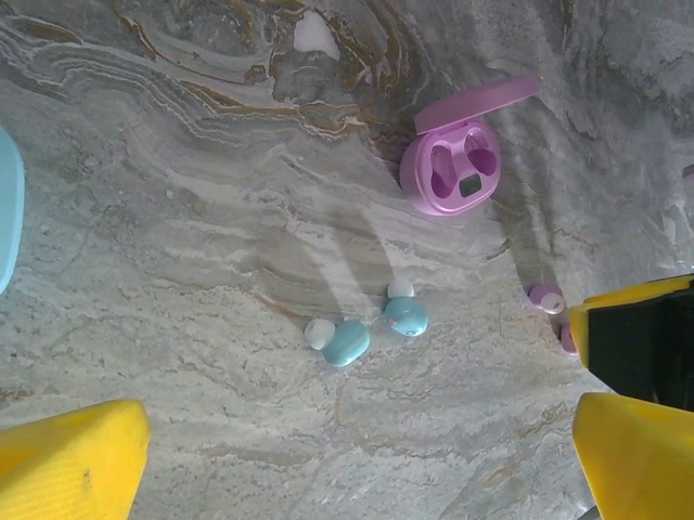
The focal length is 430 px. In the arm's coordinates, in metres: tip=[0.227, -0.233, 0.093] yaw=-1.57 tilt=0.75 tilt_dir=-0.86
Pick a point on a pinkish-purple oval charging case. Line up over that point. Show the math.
Pinkish-purple oval charging case: pixel (451, 163)
Where the gripper would land: (234, 356)
Gap right in the picture: about 0.095 m
Gap up in the picture: about 0.082 m
Picture right, in the arm's axes = (cos(yaw), sin(yaw)) = (cos(-1.57), sin(-1.57)) = (0.001, -1.000)
Picture up, in the arm's axes = (-sin(yaw), cos(yaw)) = (1.000, 0.001)
Move = gap right * picture right + gap up * picture up = 0.095 * (0.001, -1.000) + 0.082 * (1.000, 0.001) = (0.082, -0.095) m
New position = tip + move = (0.227, -0.233) + (0.082, -0.095) = (0.309, -0.328) m
Distance to move = sqrt(0.082^2 + (-0.095)^2) = 0.125 m
Lined up already (within 0.02 m)? 0.125 >= 0.02, so no
